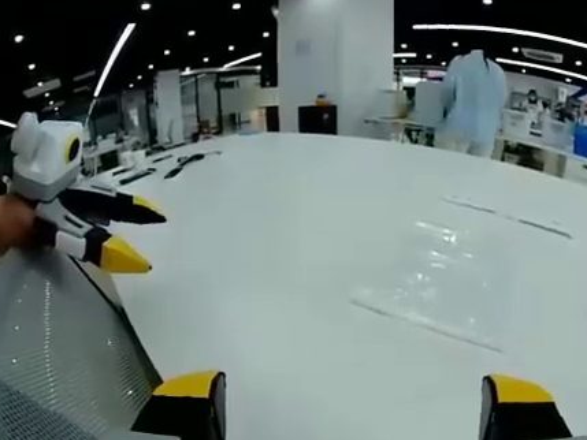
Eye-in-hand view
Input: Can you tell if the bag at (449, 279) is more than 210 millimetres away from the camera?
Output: Yes
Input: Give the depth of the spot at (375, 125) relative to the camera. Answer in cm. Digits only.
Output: 303.0
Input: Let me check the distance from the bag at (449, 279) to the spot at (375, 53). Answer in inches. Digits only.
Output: 138.3
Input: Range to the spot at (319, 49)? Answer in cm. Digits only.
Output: 288.7
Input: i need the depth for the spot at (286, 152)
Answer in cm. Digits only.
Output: 110.5
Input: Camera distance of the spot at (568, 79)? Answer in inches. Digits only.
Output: 143.0
